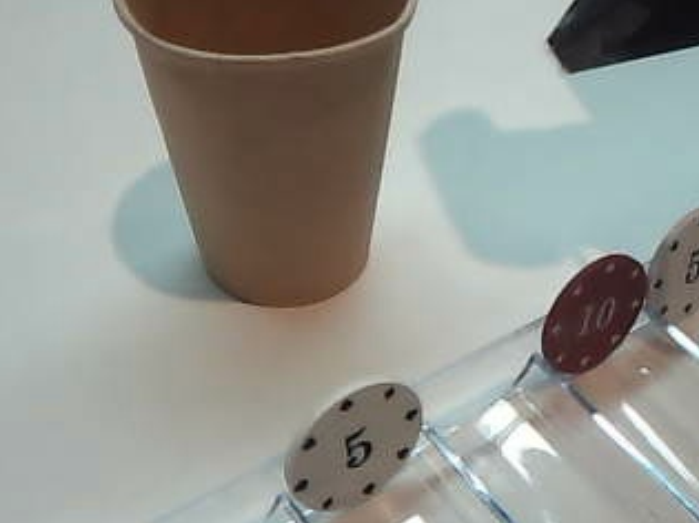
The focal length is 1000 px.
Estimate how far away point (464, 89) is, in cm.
39.2
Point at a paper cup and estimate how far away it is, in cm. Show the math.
Location: (271, 105)
Edges: (166, 144), (401, 63)
Apparent size = √((401 - 166)² + (144 - 63)²) = 249 px
True size ≈ 6.5 cm
Distance from the camera = focal length · true size / apparent size = 1000 · 6.5 / 249 = 26.1 cm
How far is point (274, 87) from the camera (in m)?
0.242
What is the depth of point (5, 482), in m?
0.250
